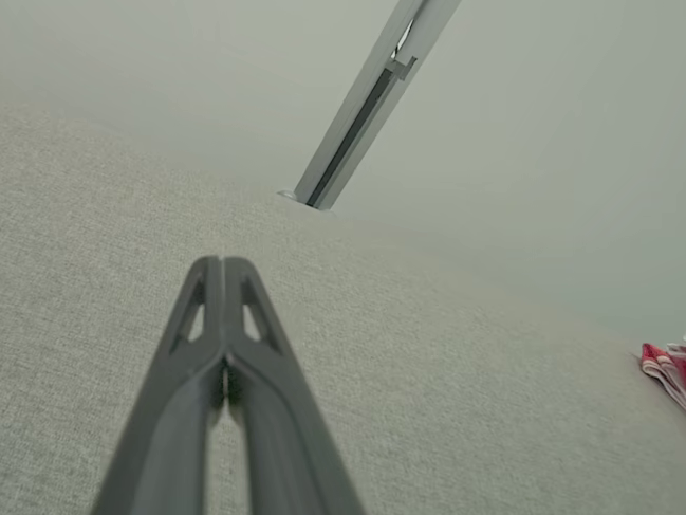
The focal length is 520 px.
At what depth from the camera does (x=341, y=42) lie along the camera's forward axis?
751 millimetres

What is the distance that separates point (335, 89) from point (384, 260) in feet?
1.32

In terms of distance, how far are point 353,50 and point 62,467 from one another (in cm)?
70.5

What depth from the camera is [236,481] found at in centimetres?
21.9

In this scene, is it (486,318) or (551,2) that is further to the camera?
(551,2)

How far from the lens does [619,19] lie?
2.564 feet

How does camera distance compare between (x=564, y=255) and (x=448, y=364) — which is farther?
(x=564, y=255)

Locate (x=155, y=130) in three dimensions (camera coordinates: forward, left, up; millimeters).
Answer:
(771, 292, 200)

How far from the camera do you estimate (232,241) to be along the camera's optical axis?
0.37m

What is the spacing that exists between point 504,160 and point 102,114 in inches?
25.15

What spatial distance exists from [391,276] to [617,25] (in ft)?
1.91

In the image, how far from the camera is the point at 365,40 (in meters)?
0.76

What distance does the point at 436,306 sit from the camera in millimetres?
451

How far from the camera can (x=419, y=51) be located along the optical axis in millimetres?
771

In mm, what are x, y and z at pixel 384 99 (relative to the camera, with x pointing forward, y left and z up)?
(809, -61, 241)

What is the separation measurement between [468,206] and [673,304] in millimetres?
453

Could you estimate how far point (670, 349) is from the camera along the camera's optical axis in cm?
59.3

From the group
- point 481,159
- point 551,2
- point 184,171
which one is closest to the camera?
point 184,171

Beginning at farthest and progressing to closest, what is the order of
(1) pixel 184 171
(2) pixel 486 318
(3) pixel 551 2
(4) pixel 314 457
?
1. (3) pixel 551 2
2. (2) pixel 486 318
3. (1) pixel 184 171
4. (4) pixel 314 457

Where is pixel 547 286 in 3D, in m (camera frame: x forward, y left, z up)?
(1.025, -0.359, -0.050)

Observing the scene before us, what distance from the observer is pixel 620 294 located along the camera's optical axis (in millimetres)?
1051

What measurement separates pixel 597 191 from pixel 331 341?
0.74 meters

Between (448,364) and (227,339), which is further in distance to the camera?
(448,364)
